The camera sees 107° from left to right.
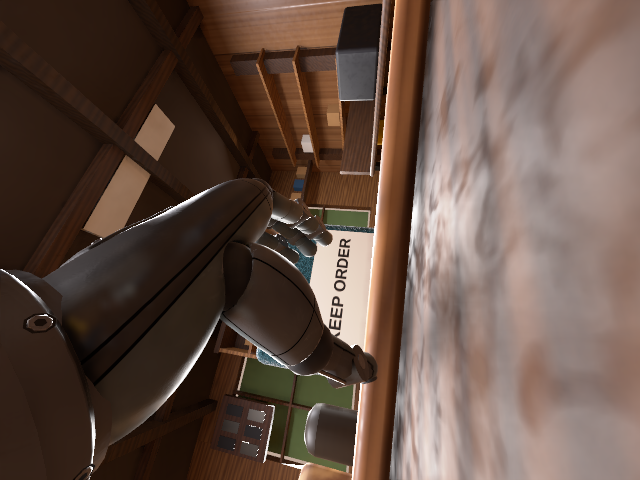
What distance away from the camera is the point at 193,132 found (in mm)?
2830

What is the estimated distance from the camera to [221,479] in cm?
317.0

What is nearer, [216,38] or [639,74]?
[639,74]

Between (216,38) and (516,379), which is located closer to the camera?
(516,379)

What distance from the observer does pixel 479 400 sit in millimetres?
87

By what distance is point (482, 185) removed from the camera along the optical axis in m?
0.099

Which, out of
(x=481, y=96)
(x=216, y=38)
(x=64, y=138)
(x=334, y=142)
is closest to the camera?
(x=481, y=96)

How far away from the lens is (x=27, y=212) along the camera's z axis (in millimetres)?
1511

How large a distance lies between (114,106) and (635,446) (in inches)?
111.76

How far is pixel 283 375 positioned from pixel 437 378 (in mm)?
4142

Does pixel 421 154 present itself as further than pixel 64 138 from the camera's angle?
No

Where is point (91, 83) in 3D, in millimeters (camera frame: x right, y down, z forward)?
(-1729, -1184, 1788)

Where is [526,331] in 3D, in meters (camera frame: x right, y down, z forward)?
(0.057, 0.025, 0.065)

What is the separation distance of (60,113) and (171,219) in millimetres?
2484

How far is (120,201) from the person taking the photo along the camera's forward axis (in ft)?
6.470

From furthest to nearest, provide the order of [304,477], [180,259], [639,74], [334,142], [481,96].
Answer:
[334,142] → [304,477] → [481,96] → [180,259] → [639,74]

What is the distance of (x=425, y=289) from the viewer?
0.173 meters

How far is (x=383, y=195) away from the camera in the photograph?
0.233 metres

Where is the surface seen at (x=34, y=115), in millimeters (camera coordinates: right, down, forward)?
(-1819, -793, 1505)

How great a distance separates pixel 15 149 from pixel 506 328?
241.8 cm

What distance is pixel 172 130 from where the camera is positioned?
2.417 metres

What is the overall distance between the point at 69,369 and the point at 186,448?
454.9 cm

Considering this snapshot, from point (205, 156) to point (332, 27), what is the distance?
210.3cm
